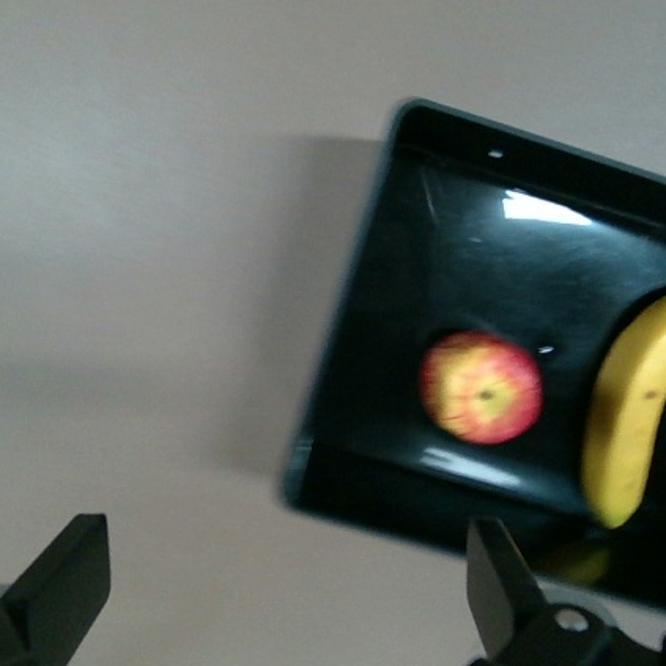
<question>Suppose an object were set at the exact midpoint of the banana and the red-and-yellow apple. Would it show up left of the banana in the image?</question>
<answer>yes</answer>
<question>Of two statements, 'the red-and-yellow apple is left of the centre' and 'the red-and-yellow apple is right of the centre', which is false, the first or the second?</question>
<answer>the first</answer>
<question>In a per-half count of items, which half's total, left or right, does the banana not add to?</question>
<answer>left</answer>
